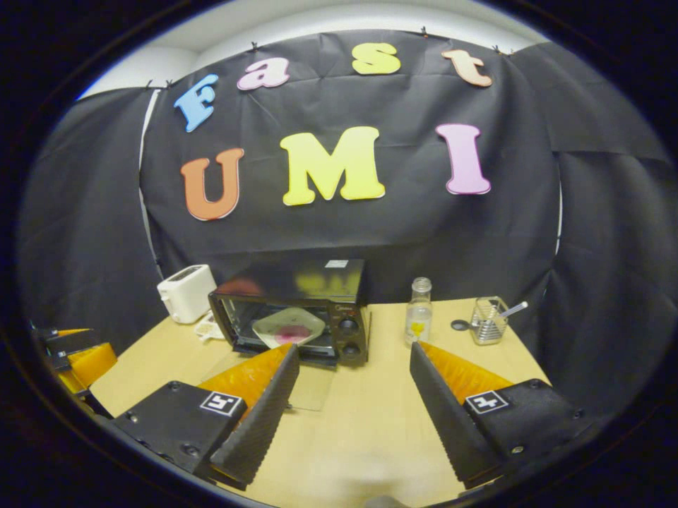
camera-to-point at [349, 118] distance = 0.68 m
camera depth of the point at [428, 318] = 0.44 m
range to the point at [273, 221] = 0.77 m
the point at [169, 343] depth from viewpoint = 0.49 m
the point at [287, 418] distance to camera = 0.30 m
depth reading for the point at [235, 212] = 0.77 m
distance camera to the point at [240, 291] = 0.44 m
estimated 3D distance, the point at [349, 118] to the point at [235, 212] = 0.57 m
